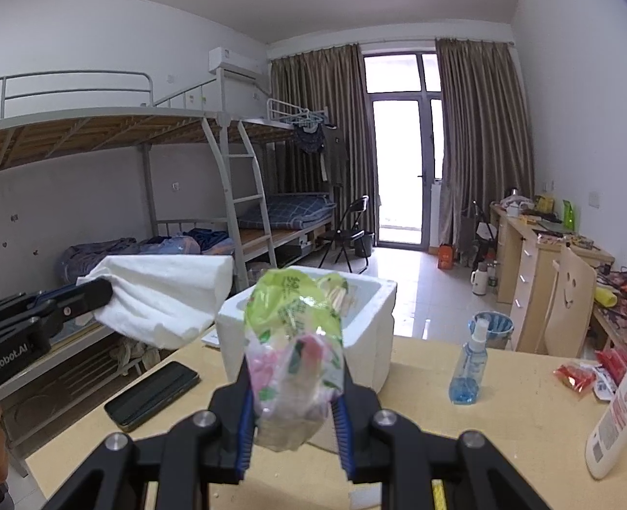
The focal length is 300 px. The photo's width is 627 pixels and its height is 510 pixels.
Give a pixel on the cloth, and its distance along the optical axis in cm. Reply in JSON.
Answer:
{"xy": [166, 296], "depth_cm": 14.7}

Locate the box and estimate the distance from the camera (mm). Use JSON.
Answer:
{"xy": [375, 338], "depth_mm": 317}

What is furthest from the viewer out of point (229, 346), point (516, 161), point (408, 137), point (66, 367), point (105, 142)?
point (408, 137)

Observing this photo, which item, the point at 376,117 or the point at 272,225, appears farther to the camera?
the point at 376,117

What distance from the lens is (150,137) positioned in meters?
1.98

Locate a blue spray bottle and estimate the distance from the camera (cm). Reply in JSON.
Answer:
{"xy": [470, 363], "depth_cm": 33.9}

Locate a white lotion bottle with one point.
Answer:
[623, 406]

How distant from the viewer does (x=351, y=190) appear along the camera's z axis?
373.5 centimetres

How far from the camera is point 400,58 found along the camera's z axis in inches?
123.22

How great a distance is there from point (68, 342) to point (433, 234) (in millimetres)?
3747

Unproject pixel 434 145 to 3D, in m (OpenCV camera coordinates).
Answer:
(1.495, -1.364, 3.292)

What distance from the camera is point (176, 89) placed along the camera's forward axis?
2447 millimetres

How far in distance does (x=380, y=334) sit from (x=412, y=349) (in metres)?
0.21

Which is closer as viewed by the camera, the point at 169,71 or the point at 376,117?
the point at 169,71

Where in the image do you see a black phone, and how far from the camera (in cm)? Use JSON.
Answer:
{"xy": [152, 393], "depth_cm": 37.3}

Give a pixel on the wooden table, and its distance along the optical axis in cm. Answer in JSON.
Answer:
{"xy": [528, 432], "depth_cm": 27.0}

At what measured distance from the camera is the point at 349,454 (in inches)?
2.63

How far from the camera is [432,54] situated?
2.92 metres

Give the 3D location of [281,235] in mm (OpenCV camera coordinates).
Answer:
(-307, -185, 2844)

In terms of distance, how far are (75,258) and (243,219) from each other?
200.7cm

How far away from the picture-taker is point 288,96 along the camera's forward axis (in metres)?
3.71

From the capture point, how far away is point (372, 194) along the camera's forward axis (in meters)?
3.69

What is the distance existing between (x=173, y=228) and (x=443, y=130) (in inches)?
122.96
